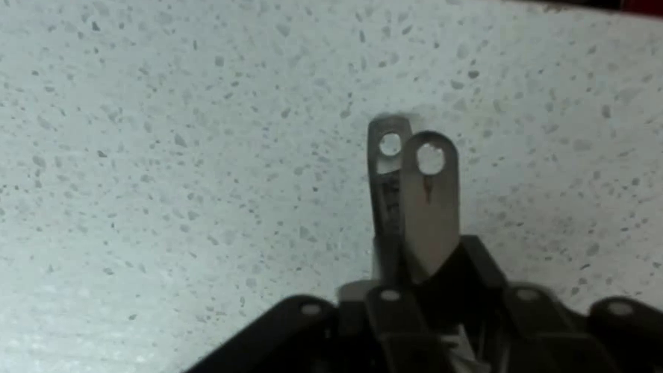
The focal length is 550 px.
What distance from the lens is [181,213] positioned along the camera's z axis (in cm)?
21.8

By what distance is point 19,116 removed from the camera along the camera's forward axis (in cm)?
20.5

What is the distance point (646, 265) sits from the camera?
221mm

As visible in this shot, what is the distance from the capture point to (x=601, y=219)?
21.4cm

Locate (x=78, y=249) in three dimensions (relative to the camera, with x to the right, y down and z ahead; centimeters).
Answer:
(-10.5, 2.6, 22.5)

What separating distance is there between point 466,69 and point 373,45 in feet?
0.11

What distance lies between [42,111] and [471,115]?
0.16m

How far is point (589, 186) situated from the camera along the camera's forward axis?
209mm

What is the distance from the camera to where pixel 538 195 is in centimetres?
21.1

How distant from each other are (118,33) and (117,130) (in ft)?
0.12

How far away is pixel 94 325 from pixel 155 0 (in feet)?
0.47

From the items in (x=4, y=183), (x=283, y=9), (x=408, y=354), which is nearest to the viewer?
(x=408, y=354)

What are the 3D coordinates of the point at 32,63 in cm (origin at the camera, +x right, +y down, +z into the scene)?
(-10.7, -4.4, 19.8)

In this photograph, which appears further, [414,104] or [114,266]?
[114,266]

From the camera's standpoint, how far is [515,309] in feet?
0.40

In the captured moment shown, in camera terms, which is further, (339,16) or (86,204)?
(86,204)

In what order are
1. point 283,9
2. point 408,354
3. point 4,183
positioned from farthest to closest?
1. point 4,183
2. point 283,9
3. point 408,354

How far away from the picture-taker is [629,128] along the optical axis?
0.20m

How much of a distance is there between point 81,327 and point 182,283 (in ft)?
0.17

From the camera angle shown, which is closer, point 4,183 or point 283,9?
point 283,9

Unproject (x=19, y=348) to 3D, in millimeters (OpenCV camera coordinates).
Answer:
(-142, 73, 244)

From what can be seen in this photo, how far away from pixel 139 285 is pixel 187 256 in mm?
26

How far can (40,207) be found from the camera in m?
0.22
